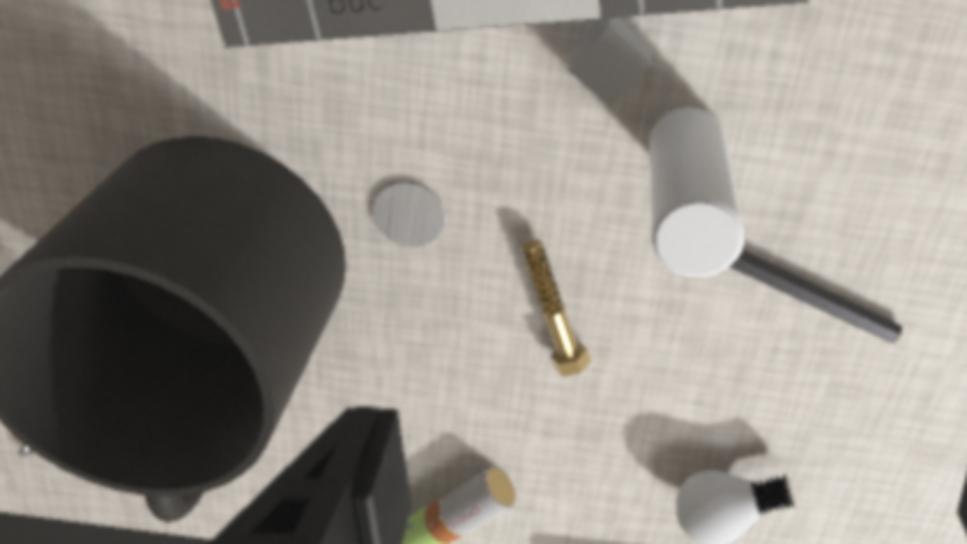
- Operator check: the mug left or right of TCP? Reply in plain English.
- For the mug, it's left.
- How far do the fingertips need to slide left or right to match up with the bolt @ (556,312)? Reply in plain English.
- From here, 2.9 cm left.
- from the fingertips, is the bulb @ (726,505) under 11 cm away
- no
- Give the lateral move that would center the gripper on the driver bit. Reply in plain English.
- Should be 6.1 cm right.
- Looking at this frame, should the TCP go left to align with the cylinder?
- no
